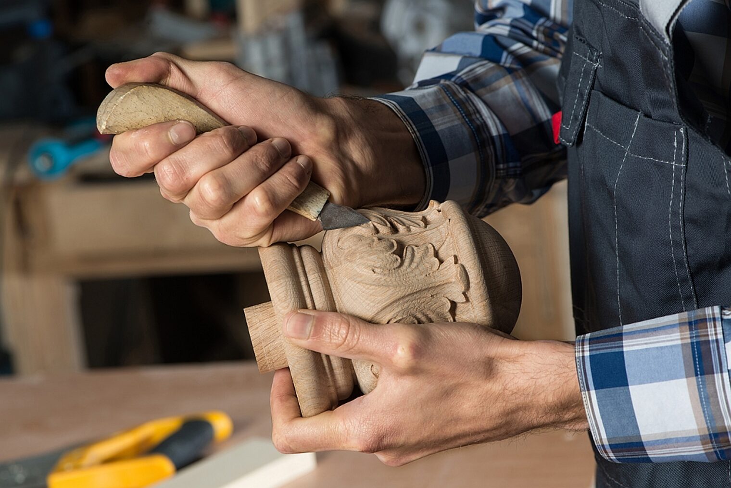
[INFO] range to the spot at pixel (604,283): 65.6 centimetres.
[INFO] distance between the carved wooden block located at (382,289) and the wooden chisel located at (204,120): 12.7 centimetres.
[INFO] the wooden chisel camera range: 61.3 centimetres.
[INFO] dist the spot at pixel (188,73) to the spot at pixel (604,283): 25.2 centimetres.
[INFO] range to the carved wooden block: 59.7 centimetres.
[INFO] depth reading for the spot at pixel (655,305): 62.7 centimetres.
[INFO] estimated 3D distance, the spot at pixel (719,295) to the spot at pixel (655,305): 3.5 centimetres.
